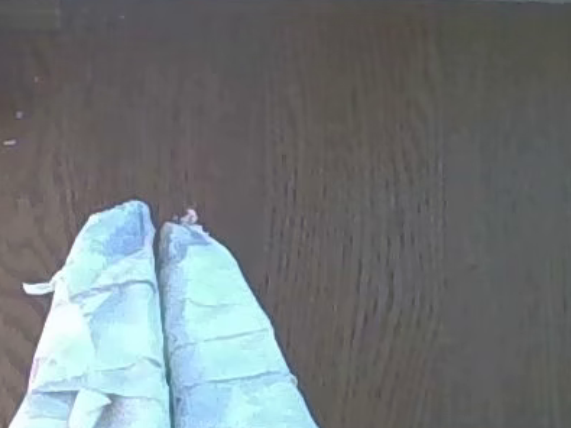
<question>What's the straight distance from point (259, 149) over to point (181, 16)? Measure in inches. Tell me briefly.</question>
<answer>The segment joining point (259, 149) and point (181, 16) has a length of 5 inches.</answer>
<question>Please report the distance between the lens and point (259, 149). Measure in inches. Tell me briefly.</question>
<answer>Along the camera's viewing axis, point (259, 149) is 27 inches out.</answer>
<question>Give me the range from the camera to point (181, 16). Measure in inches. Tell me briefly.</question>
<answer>The camera sees point (181, 16) at a depth of 28 inches.</answer>
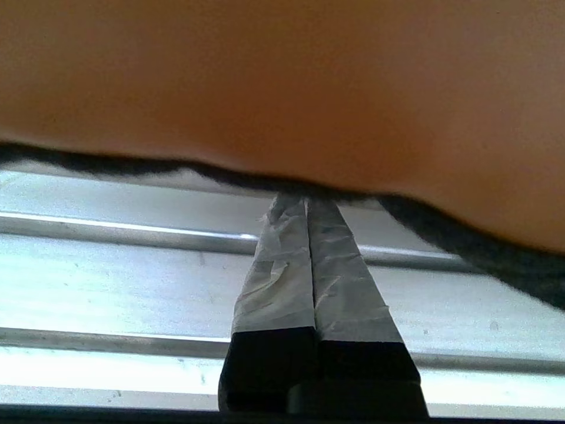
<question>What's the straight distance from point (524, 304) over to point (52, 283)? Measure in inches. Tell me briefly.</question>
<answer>The segment joining point (524, 304) and point (52, 283) has a length of 8 inches.</answer>
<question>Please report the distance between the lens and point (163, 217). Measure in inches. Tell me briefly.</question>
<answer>Along the camera's viewing axis, point (163, 217) is 6 inches out.</answer>
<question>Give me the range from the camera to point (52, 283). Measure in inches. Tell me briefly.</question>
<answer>The camera sees point (52, 283) at a depth of 6 inches.</answer>
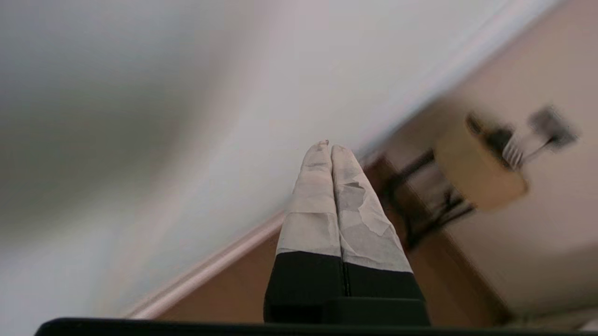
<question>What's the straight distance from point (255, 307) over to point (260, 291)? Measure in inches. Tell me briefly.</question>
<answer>The segment joining point (255, 307) and point (260, 291) has a length of 2 inches.</answer>
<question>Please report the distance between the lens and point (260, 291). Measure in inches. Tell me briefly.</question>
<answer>Along the camera's viewing axis, point (260, 291) is 40 inches out.</answer>
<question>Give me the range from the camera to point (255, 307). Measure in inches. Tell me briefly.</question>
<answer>The camera sees point (255, 307) at a depth of 38 inches.</answer>
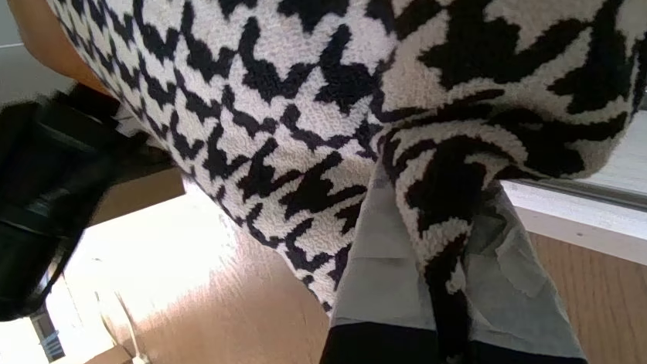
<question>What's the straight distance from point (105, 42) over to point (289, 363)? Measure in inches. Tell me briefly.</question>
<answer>The segment joining point (105, 42) and point (289, 363) has a length of 22 inches.</answer>
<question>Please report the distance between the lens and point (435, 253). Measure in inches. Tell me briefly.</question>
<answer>Along the camera's viewing axis, point (435, 253) is 3 inches out.</answer>
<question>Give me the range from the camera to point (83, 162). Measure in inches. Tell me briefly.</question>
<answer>The camera sees point (83, 162) at a depth of 13 inches.</answer>
